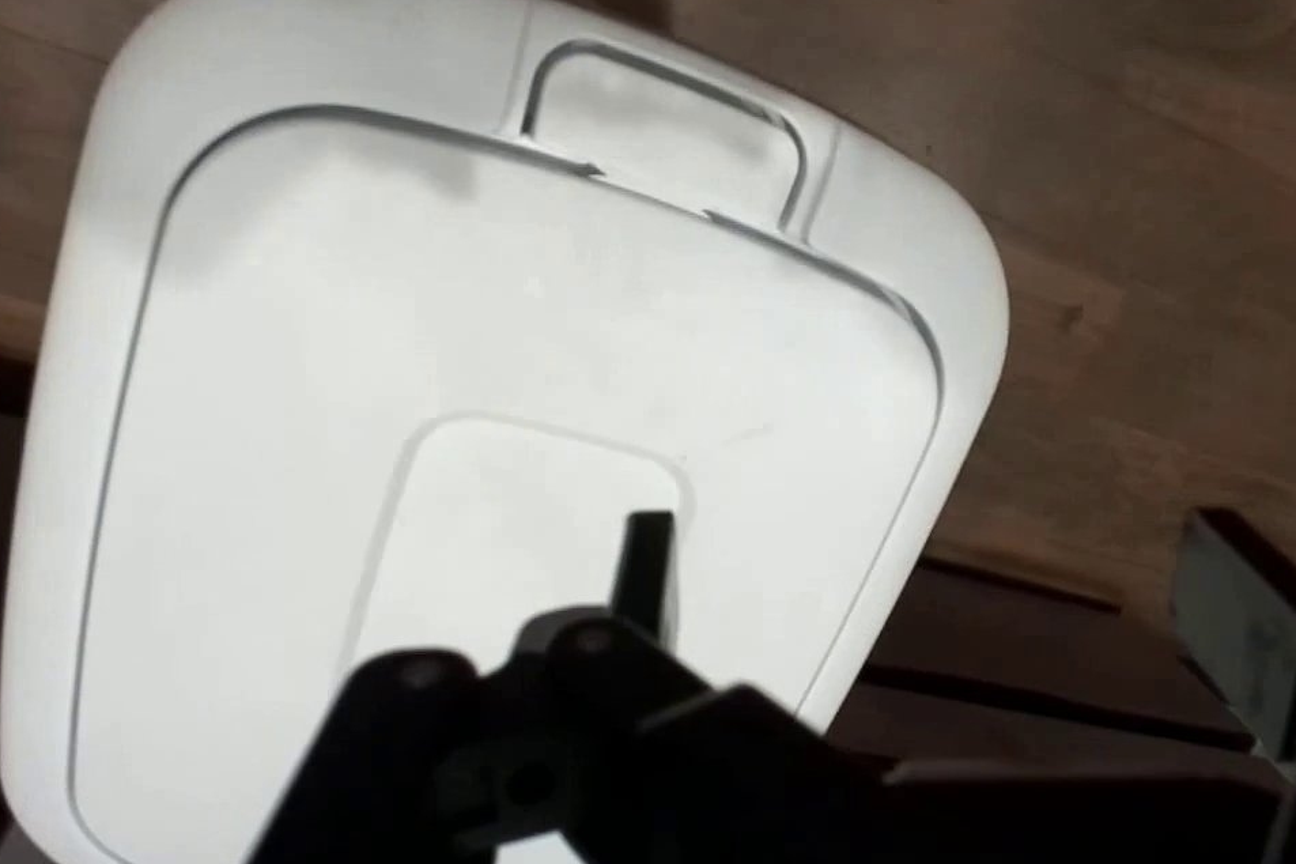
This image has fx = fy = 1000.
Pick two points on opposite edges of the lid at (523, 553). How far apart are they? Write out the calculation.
Physical span ≈ 27.1 cm
Edge pixels: (110, 461), (840, 625)
Span in pixels = sqrt((840 - 110)^2 + (625 - 461)^2) = 748 px
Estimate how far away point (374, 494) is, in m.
0.339
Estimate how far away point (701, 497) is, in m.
0.371
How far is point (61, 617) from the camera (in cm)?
34.6
